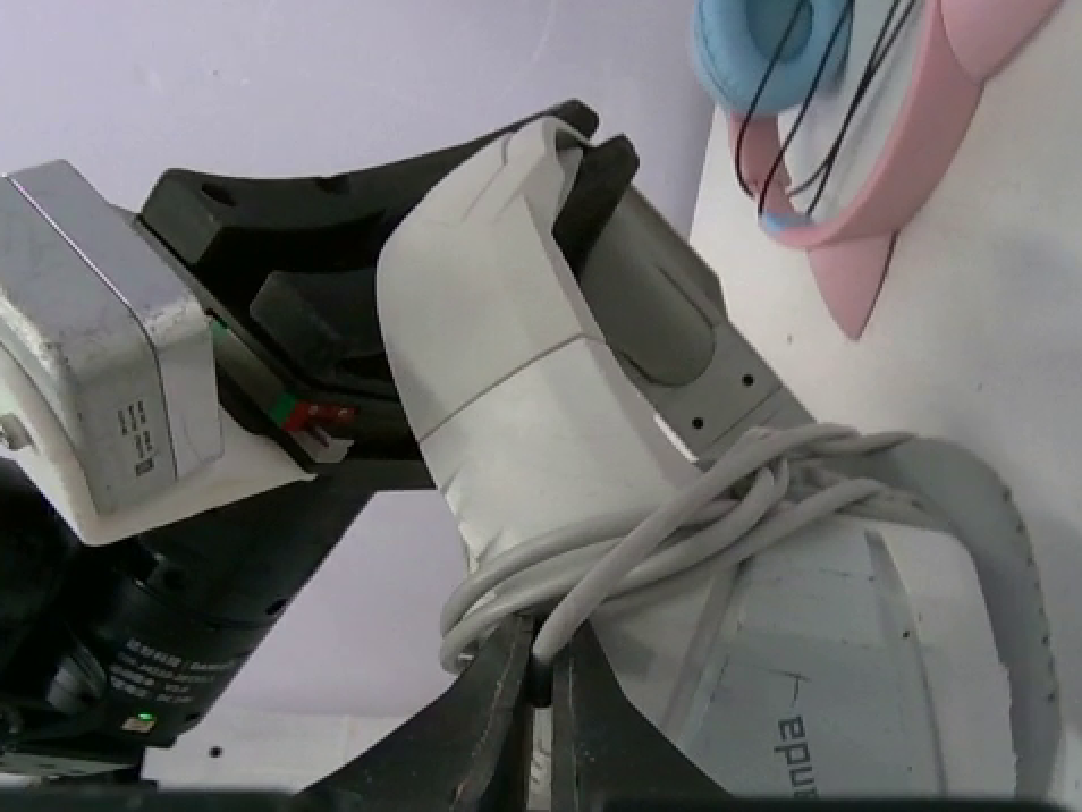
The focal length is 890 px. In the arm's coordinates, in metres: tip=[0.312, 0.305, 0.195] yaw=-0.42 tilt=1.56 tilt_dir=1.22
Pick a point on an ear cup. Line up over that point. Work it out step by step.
Ear cup: pixel (733, 35)
Spot straight below the gripper: (724, 653)
Error right in the image ≈ -0.061 m
Error up in the image ≈ 0.374 m
Image right, in the arm's axes = (cos(yaw), sin(yaw)) = (cos(-0.42), sin(-0.42)) = (0.913, -0.408)
Image up, in the arm's axes = (-sin(yaw), cos(yaw)) = (0.408, 0.913)
Move = error right × image right + error up × image up = -0.061 × (0.913, -0.408) + 0.374 × (0.408, 0.913) = (0.097, 0.366) m
New position = tip + move = (0.312, 0.305) + (0.097, 0.366) = (0.409, 0.671) m
Length of the move = √(0.097² + 0.366²) = 0.379 m
Lined up before moving (within 0.02 m)? 0.379 ≥ 0.02, so no
